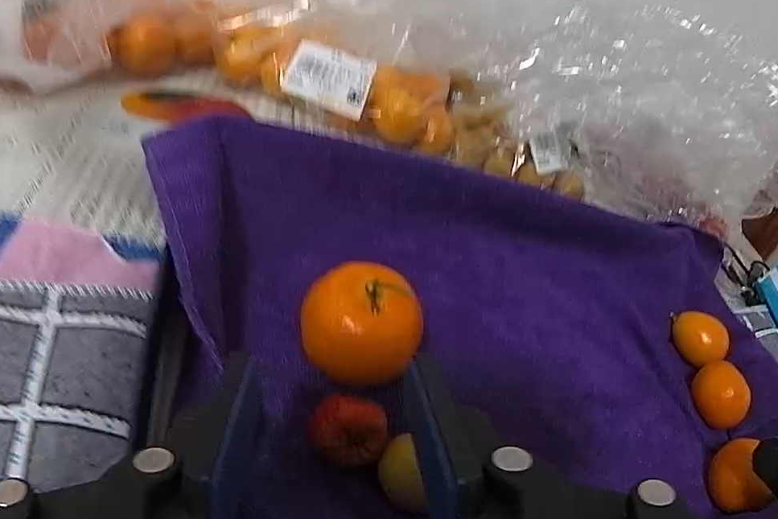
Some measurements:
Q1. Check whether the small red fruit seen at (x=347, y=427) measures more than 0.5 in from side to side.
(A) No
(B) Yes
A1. (B) Yes

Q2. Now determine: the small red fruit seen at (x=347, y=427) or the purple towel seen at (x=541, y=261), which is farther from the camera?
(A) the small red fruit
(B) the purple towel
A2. (B) the purple towel

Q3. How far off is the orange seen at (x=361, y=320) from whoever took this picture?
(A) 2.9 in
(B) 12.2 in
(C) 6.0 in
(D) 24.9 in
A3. (C) 6.0 in

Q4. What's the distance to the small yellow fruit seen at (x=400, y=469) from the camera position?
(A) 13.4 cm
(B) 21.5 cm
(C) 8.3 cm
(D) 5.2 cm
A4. (A) 13.4 cm

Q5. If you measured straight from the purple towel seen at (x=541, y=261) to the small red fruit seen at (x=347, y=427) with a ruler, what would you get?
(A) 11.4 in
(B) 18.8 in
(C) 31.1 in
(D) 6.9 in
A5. (D) 6.9 in

